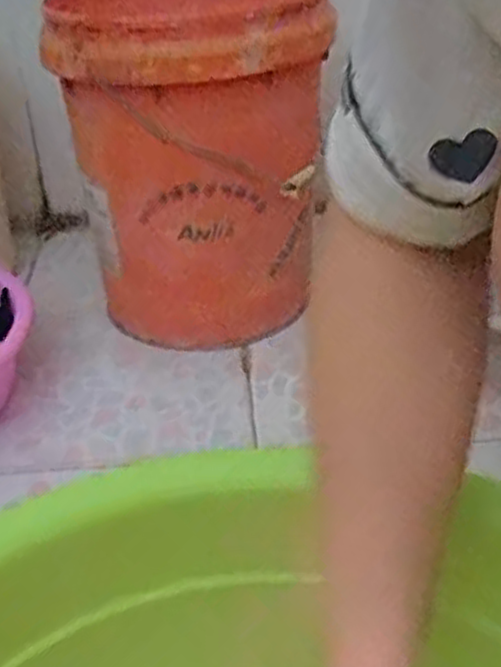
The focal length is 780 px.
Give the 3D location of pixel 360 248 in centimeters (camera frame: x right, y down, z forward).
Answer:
(4.9, -3.7, 35.3)

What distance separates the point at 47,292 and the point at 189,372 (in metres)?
0.42

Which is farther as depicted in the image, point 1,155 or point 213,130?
point 1,155

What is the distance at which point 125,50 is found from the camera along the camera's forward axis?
0.76 meters

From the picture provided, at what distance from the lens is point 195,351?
94.6 cm

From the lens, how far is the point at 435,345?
1.151 feet

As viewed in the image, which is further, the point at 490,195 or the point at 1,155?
the point at 1,155

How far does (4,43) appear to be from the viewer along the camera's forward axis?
3.399 feet

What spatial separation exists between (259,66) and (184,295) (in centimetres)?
29.4

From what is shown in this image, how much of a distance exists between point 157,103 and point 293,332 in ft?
1.08

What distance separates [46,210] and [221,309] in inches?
16.10

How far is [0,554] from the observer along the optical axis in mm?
408

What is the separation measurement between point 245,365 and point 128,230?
0.675ft

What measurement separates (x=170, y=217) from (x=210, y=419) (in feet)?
0.72

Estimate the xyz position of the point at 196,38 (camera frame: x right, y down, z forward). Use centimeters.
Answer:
(-5.1, -27.5, 74.4)

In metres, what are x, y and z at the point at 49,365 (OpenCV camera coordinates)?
(-0.234, 0.037, 0.892)

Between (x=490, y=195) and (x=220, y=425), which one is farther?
(x=220, y=425)

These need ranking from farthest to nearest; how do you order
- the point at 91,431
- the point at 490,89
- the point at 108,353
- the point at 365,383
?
the point at 108,353
the point at 91,431
the point at 365,383
the point at 490,89

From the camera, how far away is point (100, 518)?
439 mm

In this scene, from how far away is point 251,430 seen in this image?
813 millimetres

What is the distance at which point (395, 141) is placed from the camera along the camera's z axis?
305 mm

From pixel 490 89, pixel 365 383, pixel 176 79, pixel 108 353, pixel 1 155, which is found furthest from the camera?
pixel 1 155

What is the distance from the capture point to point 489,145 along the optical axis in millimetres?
286
